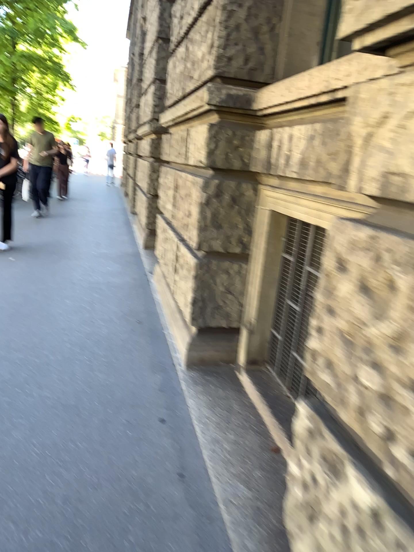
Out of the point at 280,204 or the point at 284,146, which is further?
the point at 280,204

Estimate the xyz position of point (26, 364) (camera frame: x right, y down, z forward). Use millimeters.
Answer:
(-1168, 578, 2955)

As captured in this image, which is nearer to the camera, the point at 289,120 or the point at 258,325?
the point at 289,120

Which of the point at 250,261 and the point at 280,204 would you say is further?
the point at 250,261

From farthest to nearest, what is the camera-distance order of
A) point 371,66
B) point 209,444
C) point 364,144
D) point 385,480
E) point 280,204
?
1. point 280,204
2. point 209,444
3. point 371,66
4. point 364,144
5. point 385,480

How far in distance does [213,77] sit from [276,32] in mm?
420

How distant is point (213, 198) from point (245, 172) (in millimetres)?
250

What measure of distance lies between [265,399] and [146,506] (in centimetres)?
97

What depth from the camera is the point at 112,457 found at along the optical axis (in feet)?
6.98

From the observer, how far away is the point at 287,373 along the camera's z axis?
2643 millimetres

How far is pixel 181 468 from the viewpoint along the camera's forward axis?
2.10 meters

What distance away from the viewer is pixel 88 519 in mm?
1753

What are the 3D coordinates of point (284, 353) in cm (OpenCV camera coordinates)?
(45, 46, 267)

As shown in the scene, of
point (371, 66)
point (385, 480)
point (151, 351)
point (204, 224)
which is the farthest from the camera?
point (151, 351)

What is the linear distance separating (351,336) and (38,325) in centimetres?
308

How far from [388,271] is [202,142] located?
2.33 metres

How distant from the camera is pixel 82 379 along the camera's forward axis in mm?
2828

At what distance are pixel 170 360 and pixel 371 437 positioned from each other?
2363mm

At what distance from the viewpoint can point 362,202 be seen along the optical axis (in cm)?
155

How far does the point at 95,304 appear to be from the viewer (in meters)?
4.19

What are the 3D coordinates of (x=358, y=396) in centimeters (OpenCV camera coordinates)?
(32, 26, 100)

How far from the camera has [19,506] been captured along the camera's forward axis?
5.89 feet

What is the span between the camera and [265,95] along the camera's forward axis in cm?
235
